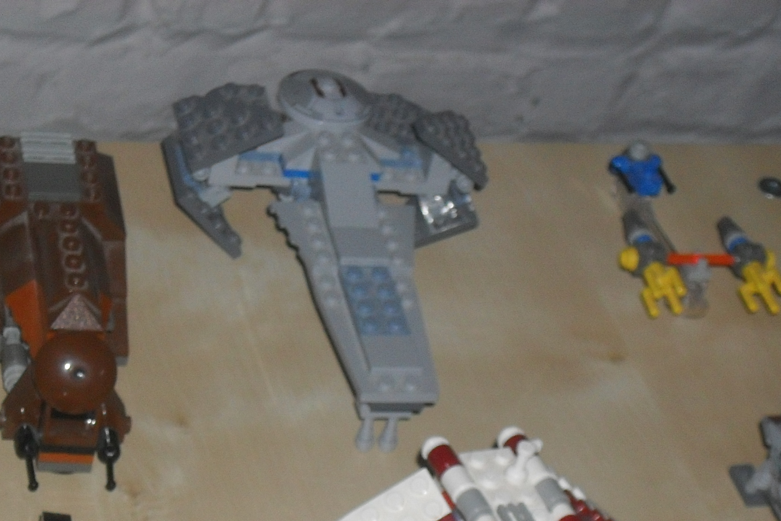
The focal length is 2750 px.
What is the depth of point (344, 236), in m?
0.829
